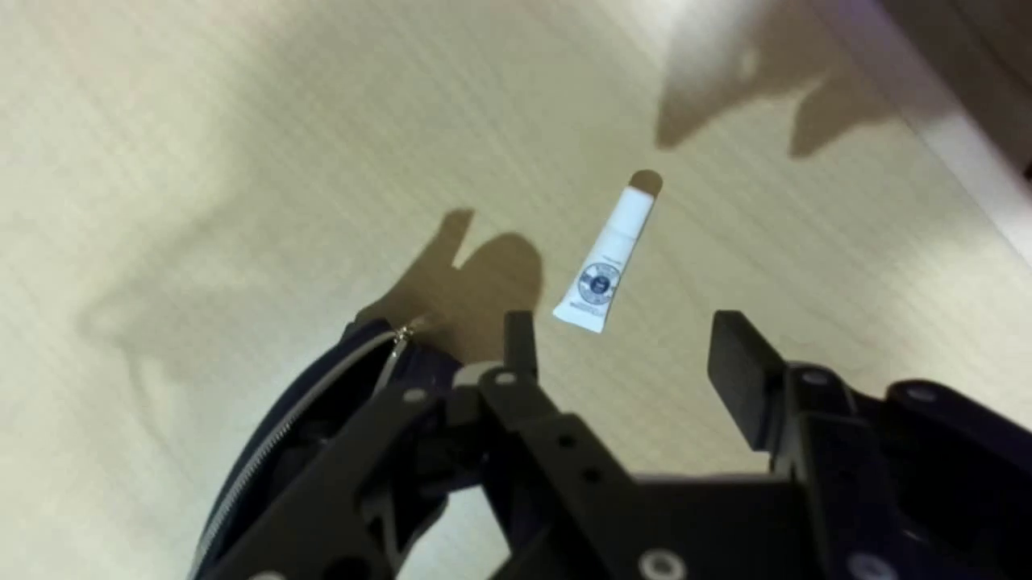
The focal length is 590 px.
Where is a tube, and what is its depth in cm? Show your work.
Pixel: (610, 260)
Edges: (576, 325), (631, 187)
Size in pixels = sqrt((631 - 576)^2 + (325 - 187)^2) = 149 px
True size ≈ 7.0 cm
Distance from the camera = focal length * true size / size in pixels = 590 * 7.0 / 149 = 27.7 cm
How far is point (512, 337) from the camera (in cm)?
14.7
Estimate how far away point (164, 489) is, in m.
0.327
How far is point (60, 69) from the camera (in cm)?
28.4
